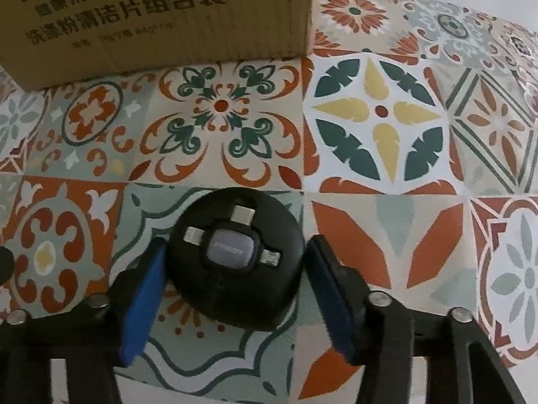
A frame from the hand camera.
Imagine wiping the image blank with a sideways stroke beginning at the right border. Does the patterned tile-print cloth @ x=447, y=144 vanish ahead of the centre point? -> yes
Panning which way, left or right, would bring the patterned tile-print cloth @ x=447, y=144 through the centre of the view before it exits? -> right
